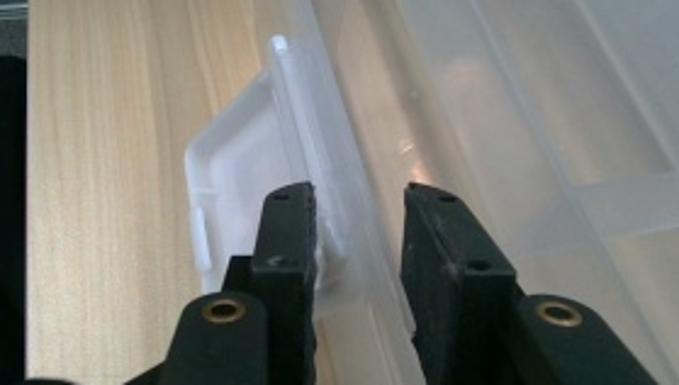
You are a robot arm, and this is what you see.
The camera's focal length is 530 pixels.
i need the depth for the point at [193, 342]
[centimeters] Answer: It's about 6.3 centimeters away.
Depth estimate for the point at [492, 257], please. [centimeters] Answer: Depth: 8.0 centimeters.
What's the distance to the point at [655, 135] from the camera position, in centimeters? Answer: Roughly 26.0 centimeters.
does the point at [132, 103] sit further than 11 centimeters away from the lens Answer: Yes
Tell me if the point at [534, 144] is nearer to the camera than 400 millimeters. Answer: Yes
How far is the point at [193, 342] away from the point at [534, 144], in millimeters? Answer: The distance is about 218 millimeters.
